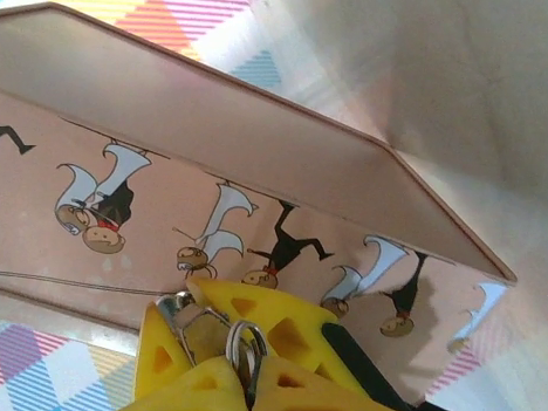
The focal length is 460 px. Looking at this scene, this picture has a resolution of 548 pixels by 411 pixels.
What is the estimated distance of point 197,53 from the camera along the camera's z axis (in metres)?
0.56

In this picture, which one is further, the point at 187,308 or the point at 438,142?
the point at 438,142

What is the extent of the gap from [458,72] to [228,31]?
428mm

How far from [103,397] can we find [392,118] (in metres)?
0.67

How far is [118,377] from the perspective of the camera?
28.74 inches

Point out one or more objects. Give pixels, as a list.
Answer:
- pink tin (108, 118)
- small metal ring (247, 344)

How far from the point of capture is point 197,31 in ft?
1.74

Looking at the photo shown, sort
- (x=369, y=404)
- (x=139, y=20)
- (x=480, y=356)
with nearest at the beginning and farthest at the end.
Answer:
(x=369, y=404)
(x=139, y=20)
(x=480, y=356)

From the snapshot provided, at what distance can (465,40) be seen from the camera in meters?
0.16

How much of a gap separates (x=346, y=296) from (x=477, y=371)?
568 mm

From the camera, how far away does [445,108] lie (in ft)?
0.68

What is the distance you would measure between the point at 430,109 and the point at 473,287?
0.351 feet

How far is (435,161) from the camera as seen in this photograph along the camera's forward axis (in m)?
0.26

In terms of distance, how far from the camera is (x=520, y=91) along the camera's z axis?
148 mm

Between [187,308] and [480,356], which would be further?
[480,356]

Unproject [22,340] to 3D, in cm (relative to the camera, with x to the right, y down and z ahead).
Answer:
(-45.2, 24.3, 79.0)

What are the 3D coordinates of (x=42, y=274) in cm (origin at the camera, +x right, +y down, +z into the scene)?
(-6.7, 2.0, 12.9)

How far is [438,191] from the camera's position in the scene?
29.2 cm
